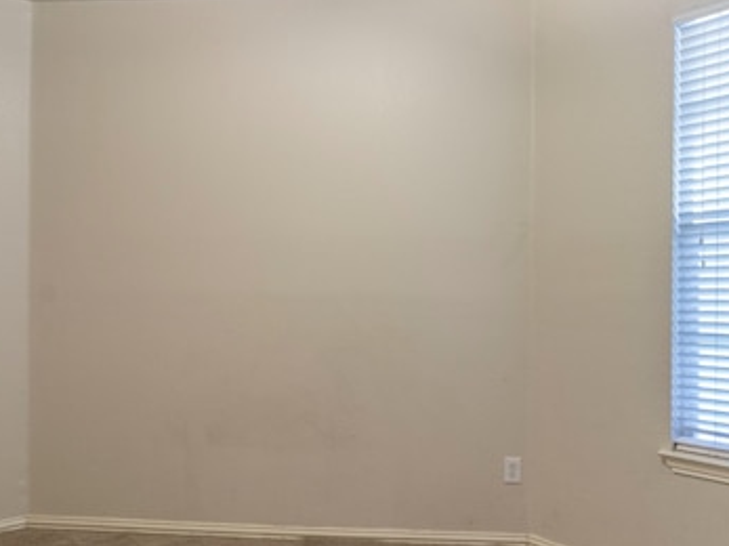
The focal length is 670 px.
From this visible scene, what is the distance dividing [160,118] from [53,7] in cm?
75

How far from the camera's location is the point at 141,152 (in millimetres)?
3150

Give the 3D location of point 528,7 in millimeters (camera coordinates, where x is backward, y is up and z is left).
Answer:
(-3112, 1183, -722)

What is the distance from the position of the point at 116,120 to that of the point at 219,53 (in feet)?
1.91

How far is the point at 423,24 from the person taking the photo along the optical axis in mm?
3130

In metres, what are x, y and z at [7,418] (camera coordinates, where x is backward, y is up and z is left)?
(-3.07, -0.69, 1.69)

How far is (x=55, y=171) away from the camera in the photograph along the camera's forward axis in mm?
3161

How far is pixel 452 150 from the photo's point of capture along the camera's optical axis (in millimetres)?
3109

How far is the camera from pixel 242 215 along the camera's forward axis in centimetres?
313

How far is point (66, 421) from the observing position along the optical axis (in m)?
3.13

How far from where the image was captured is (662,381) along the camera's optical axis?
8.72ft

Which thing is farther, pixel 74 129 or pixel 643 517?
pixel 74 129

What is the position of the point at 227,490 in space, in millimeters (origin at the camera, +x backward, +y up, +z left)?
(-3108, -1026, 648)

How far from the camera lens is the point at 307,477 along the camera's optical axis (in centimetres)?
311

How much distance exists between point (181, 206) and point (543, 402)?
74.0 inches

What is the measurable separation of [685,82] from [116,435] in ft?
9.34

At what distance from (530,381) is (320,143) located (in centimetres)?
144

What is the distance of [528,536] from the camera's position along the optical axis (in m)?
3.05

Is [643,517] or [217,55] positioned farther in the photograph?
[217,55]

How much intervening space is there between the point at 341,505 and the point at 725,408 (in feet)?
5.37
